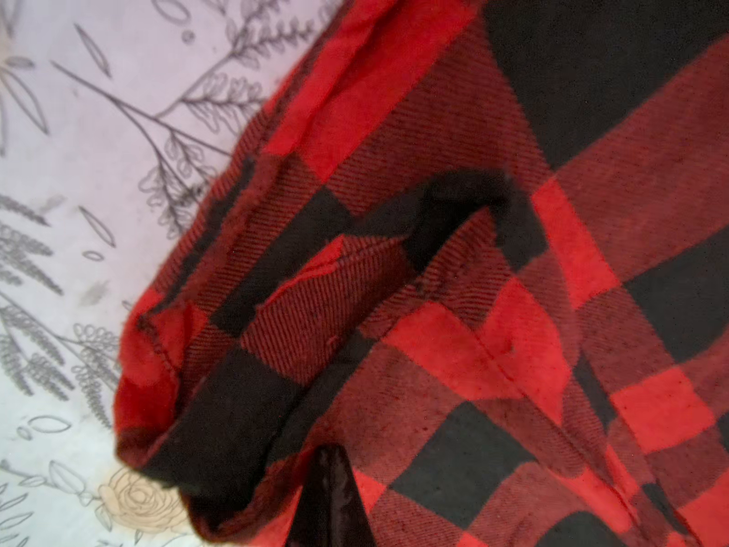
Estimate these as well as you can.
(1) What is the distance between the camera and the spot at pixel (432,399)? Answer in millimeters. Roughly is fine. Return JSON.
Solution: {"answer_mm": 93}
(2) How far away does the spot at pixel (693,224) sit from the point where this was shot? Answer in millimeters. Roughly is fine. Return JSON.
Solution: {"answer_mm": 91}
(3) The spot at pixel (68,399) is how far from the camera? Answer in millimeters. Roughly is fine. Return JSON.
Solution: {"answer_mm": 68}
